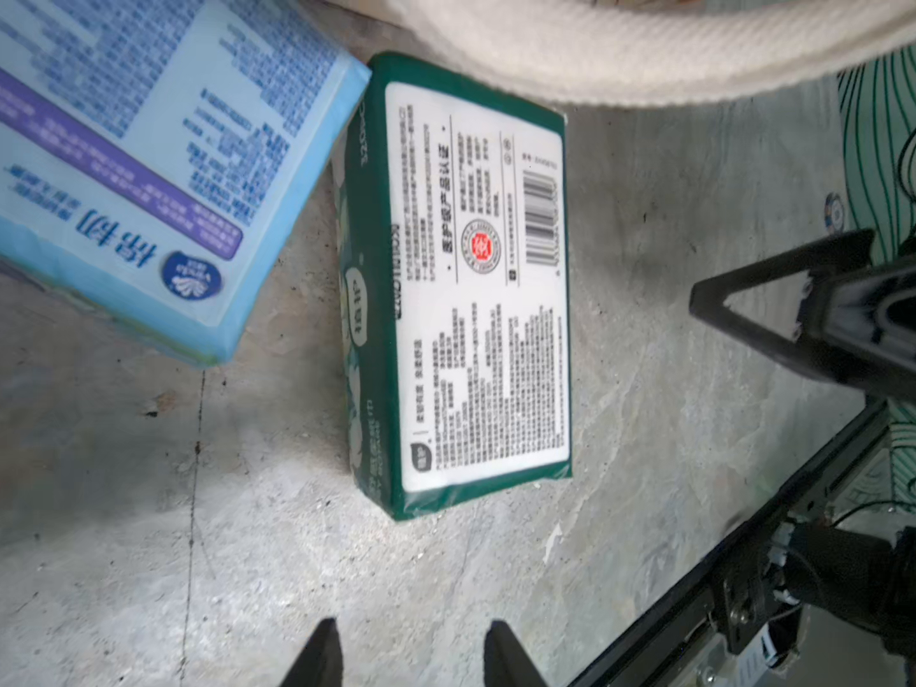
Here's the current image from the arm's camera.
fingertips → the light blue pack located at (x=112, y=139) (cm) ... 13
